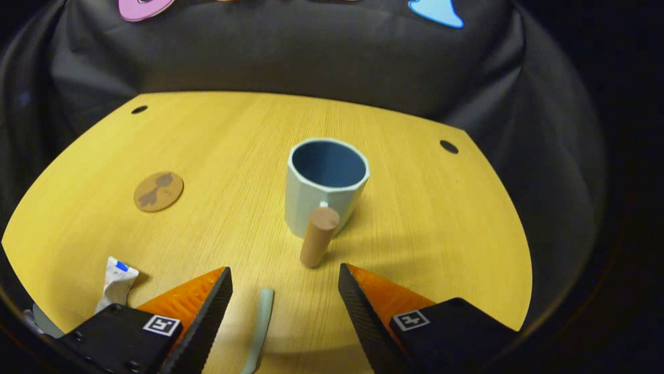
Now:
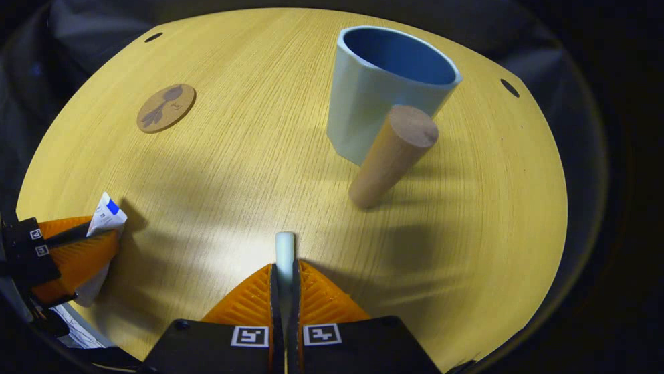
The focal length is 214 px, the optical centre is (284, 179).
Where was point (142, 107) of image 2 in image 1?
[137, 187]
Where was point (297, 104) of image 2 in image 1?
[262, 196]
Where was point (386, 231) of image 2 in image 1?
[331, 283]
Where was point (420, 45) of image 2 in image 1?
[346, 151]
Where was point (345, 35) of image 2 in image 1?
[293, 153]
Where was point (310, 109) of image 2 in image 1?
[272, 200]
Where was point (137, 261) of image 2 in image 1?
hidden
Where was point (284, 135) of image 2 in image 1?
[253, 221]
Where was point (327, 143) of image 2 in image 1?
[285, 225]
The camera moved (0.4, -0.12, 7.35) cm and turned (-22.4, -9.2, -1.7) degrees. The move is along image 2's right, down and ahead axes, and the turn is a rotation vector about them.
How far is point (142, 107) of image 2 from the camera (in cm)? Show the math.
Match in image 1: (137, 187)
Lens distortion: too large to triangulate
Depth: about 21.8 cm
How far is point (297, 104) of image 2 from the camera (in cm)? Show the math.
Match in image 1: (262, 196)
Lens distortion: too large to triangulate
Depth: about 19.4 cm
